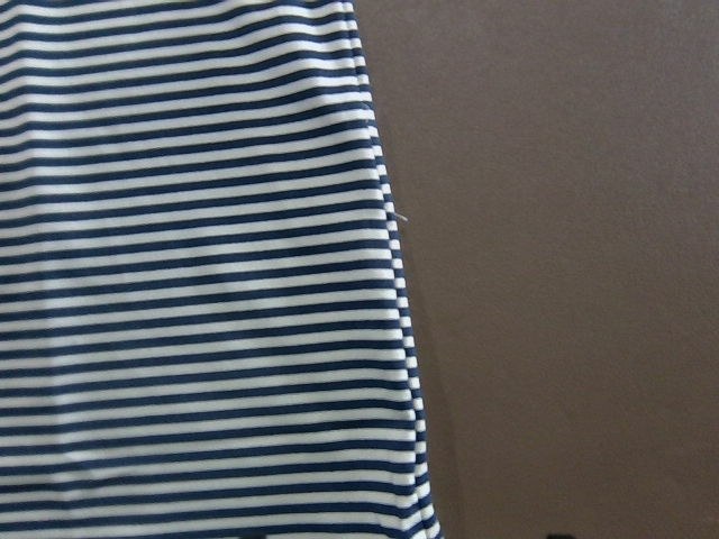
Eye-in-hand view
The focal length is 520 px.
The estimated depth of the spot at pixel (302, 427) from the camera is 16.6 cm.
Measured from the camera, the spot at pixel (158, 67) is 17.7 cm away.
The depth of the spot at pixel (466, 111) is 17.5 cm.
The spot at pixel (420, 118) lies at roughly 17.6 cm from the camera.
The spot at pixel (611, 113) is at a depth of 17.4 cm.
